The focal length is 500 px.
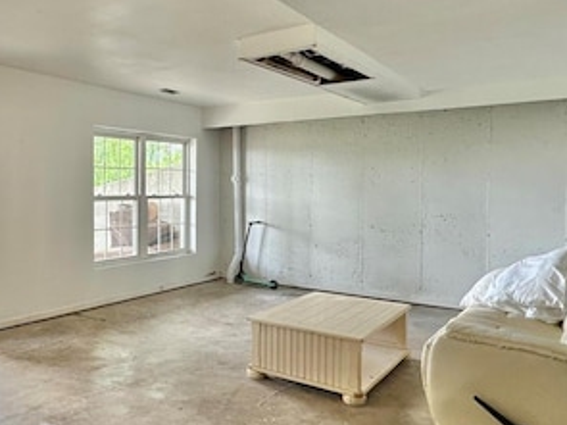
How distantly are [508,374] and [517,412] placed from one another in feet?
0.57

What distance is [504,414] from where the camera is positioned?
2.69 m

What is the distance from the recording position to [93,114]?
16.2 feet

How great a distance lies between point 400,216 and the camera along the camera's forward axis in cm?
616

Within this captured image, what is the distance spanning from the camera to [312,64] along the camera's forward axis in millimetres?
3737

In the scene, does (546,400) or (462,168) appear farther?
(462,168)

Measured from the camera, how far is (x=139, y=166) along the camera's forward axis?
18.9 feet

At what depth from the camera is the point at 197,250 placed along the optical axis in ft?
21.9

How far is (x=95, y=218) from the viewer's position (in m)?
5.11

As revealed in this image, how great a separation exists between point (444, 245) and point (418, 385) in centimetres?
259

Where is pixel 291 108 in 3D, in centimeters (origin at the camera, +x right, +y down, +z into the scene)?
(1, -123, 609)

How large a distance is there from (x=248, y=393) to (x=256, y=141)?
4191 mm

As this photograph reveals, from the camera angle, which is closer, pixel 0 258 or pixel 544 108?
pixel 0 258

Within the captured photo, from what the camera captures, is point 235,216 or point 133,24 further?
point 235,216

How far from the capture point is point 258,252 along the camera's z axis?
6.87 meters

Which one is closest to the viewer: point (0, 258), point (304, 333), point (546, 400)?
point (546, 400)

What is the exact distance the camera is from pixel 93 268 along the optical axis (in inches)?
198

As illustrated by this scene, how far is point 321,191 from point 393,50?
292 cm

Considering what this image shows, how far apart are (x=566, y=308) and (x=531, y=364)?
1.25 metres

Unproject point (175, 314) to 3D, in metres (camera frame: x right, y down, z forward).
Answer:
(-1.14, 1.04, 5.04)

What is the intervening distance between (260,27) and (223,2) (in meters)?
0.51

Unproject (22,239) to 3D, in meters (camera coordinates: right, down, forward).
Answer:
(-2.42, 0.25, 4.19)

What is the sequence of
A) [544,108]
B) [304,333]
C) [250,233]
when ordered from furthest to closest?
[250,233], [544,108], [304,333]
